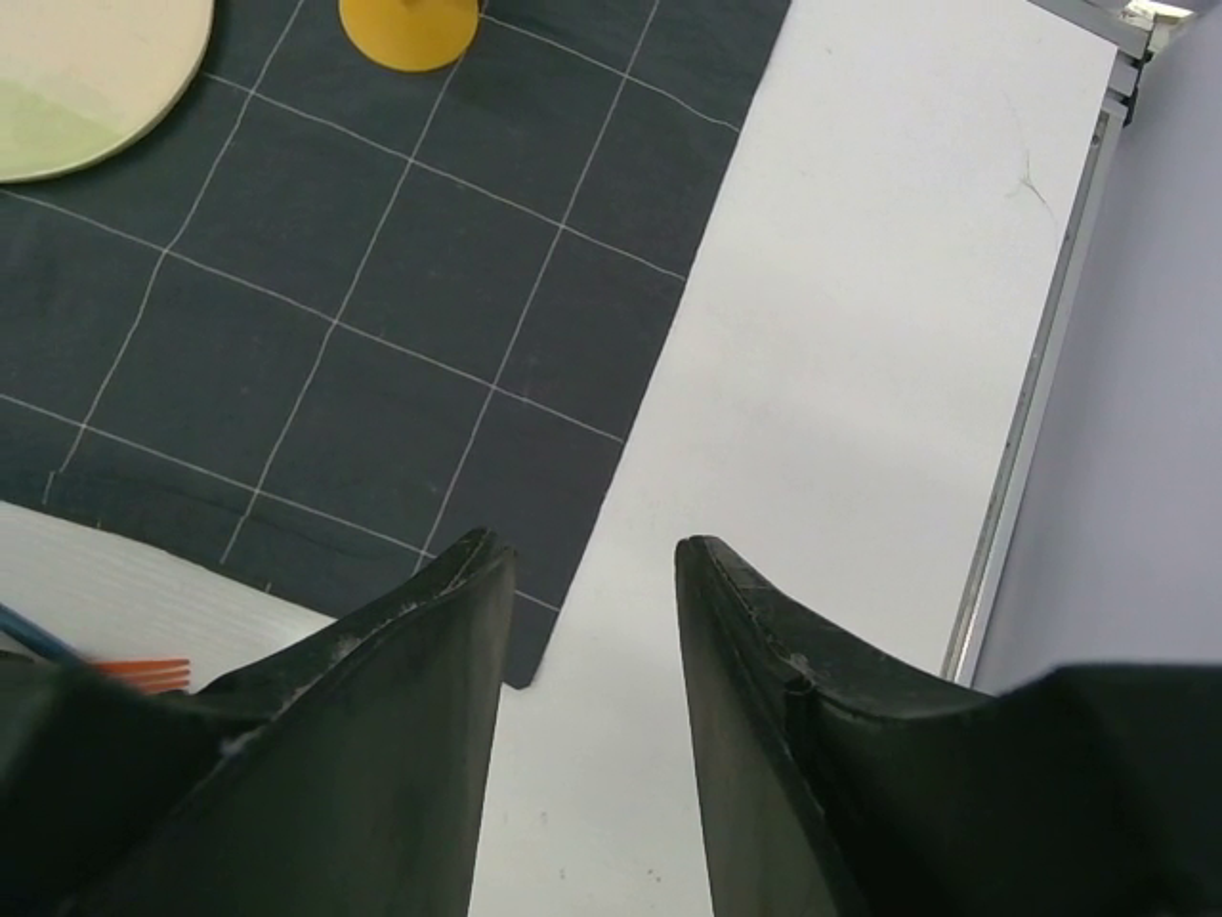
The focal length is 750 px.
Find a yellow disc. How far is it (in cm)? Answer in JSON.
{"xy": [413, 37], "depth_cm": 40.5}
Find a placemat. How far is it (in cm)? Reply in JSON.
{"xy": [346, 325], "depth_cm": 38.5}
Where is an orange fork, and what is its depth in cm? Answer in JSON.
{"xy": [155, 677], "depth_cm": 35.3}
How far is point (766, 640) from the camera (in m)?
0.09
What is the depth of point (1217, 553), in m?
0.33
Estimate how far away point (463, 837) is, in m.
0.10
